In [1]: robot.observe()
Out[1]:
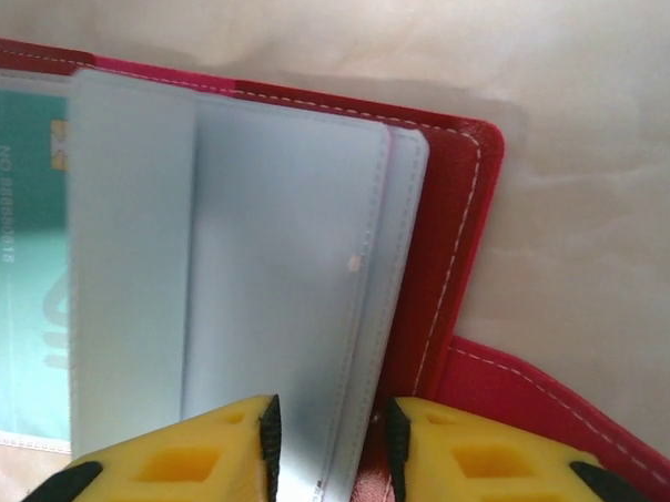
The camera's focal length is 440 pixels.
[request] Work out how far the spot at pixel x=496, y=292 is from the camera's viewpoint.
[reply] 8.5 cm
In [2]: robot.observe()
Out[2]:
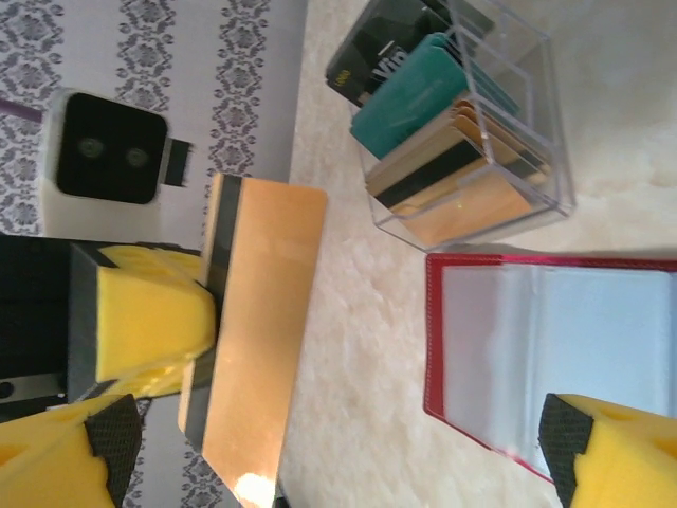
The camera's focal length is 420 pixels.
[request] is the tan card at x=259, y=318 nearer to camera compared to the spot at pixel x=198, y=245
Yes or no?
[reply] yes
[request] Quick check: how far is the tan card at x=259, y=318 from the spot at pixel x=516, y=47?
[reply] 20.9 cm
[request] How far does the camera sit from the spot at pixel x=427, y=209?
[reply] 22.4 cm
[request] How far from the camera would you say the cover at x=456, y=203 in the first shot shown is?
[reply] 8.3 cm
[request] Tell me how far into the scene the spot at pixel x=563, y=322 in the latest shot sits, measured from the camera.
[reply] 18.1 cm
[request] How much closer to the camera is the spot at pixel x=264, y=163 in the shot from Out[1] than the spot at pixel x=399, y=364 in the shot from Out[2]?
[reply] 22.5 cm
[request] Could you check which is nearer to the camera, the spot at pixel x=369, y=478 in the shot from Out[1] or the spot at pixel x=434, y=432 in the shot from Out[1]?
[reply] the spot at pixel x=434, y=432 in the shot from Out[1]
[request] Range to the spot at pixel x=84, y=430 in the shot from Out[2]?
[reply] 7.6 cm
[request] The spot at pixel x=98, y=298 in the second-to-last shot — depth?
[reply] 10.9 cm
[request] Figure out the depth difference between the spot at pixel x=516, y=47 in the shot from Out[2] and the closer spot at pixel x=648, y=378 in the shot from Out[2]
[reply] 7.5 cm
